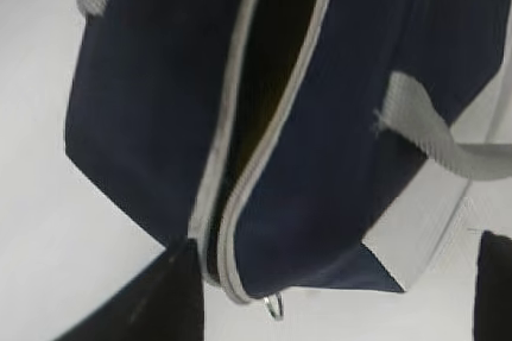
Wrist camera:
| the bag at column 374, row 71 relative offset (hand frame) | 1 cm right, 2 cm up and 7 cm forward |
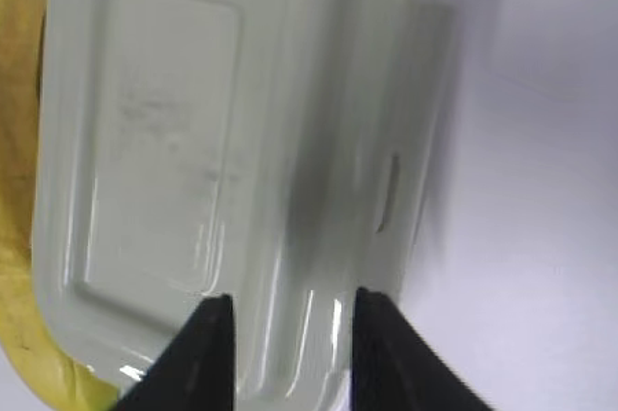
| the lunch box at column 225, row 142 relative offset (hand frame) | 1 cm left, 2 cm up and 5 cm forward |
